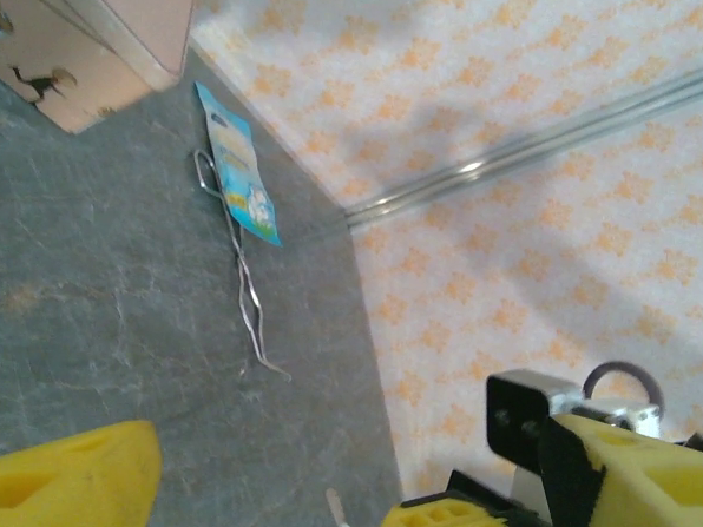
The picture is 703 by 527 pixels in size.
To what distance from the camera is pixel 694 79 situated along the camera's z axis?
2.394ft

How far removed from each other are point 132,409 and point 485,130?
0.69 meters

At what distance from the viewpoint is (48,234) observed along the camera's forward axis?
0.26 meters

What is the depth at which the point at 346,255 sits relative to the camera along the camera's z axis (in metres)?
0.78

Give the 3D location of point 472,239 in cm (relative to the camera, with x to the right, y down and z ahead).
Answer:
(21.1, -4.1, 81.3)

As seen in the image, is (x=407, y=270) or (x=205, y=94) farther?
(x=407, y=270)

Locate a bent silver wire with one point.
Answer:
(243, 291)

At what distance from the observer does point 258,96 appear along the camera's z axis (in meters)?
0.62

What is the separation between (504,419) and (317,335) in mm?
357

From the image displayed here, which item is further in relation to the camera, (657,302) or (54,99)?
(657,302)

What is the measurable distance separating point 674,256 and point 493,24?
424 millimetres

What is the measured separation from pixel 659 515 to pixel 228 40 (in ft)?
1.95

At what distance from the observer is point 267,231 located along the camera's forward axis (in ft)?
1.56

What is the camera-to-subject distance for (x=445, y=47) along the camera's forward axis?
2.011ft

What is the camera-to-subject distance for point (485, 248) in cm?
79.8

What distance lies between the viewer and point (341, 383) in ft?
1.92

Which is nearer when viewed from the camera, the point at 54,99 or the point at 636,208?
the point at 54,99

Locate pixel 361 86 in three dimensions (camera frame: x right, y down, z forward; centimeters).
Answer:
(1.4, -24.5, 64.4)
